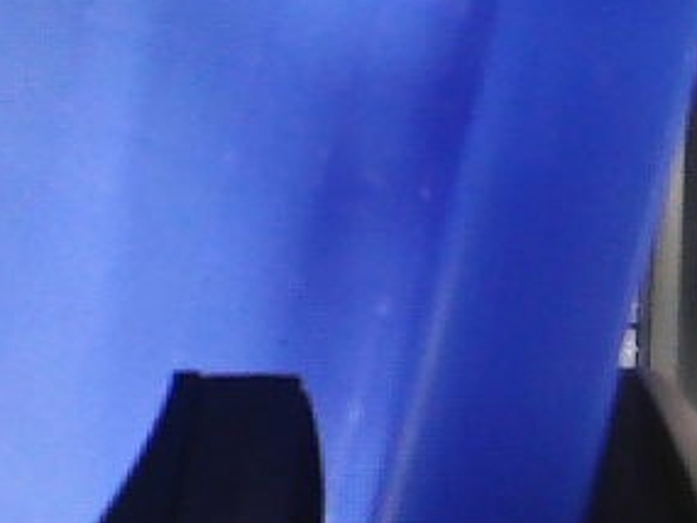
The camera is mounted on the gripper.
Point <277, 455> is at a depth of 10 cm.
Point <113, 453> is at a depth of 25 cm.
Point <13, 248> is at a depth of 26 cm.
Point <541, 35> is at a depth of 7 cm.
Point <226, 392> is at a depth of 10 cm.
